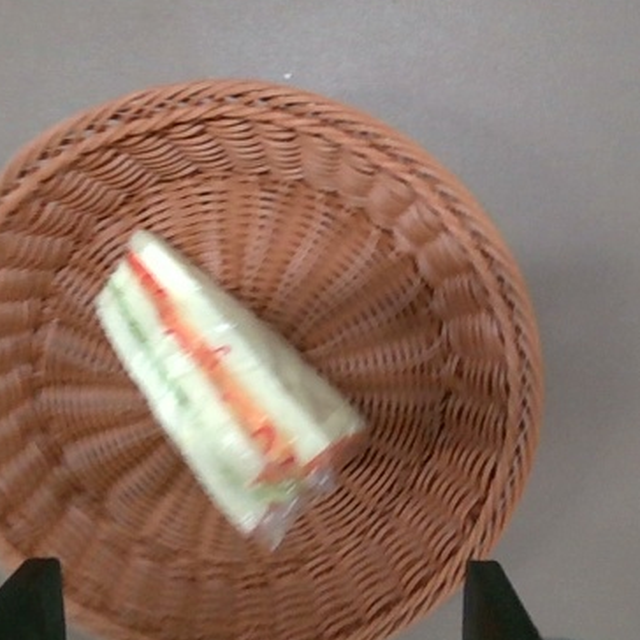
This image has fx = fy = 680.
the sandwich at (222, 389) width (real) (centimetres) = 6.1
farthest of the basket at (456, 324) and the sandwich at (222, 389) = basket
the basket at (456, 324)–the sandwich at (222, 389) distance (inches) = 5.1
